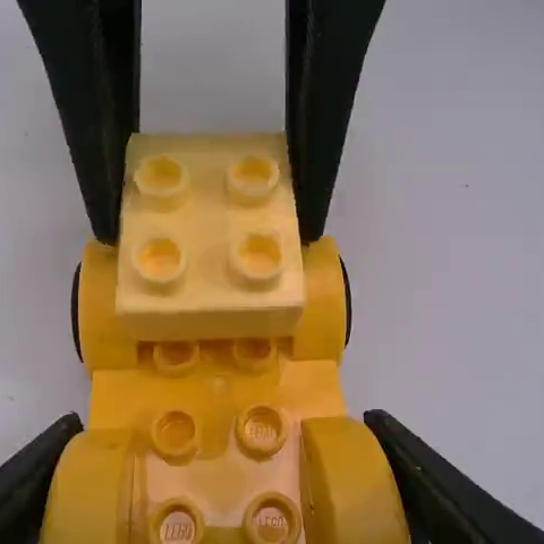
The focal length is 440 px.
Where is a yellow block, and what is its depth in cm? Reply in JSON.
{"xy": [210, 257], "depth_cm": 7.8}
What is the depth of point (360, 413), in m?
0.109
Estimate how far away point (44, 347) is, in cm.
11.7
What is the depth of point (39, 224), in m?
0.141
